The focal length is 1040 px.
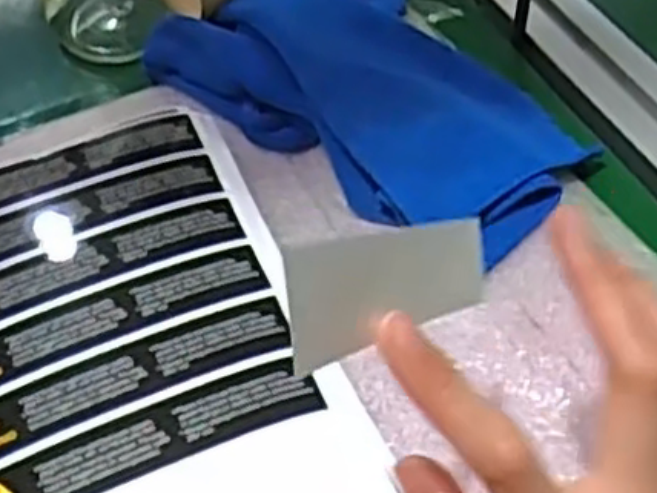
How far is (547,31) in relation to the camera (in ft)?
1.62

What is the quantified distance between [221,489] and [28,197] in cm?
16.0

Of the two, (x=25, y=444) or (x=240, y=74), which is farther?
(x=240, y=74)

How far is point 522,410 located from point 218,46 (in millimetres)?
209

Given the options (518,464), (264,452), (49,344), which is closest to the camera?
(518,464)

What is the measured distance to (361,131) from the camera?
1.402ft

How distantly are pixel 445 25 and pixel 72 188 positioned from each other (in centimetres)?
20.1

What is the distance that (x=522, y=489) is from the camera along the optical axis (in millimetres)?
239

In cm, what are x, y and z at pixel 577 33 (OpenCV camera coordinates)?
(12.0, -10.3, 49.5)

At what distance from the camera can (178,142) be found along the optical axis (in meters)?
0.43

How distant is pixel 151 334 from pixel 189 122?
0.379 ft

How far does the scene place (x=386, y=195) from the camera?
41.2 cm

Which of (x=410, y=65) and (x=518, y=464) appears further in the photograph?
(x=410, y=65)

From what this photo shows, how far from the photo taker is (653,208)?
1.394 feet

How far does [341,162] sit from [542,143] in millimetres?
85

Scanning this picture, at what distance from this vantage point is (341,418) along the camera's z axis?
1.122ft

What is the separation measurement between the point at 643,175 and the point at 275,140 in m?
0.16

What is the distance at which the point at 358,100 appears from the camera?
1.433ft

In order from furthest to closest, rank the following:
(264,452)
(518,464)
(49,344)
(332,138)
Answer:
(332,138)
(49,344)
(264,452)
(518,464)

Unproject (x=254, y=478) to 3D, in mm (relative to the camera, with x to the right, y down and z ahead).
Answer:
(-23, 73, 328)

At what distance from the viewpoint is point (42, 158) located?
441mm

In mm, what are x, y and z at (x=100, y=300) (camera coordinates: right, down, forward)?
(-83, 19, 380)

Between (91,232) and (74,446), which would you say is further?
(91,232)
